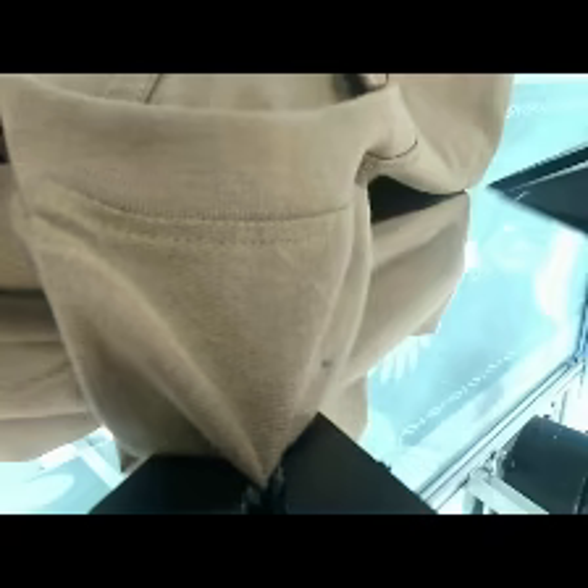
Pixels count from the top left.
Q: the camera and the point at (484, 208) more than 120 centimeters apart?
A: No.
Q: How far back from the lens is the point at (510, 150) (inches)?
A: 18.6 inches.
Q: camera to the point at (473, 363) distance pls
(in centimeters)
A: 53.1 centimeters.
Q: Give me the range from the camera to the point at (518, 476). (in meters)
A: 0.608 meters.
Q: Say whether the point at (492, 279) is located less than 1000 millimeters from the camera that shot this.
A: Yes.
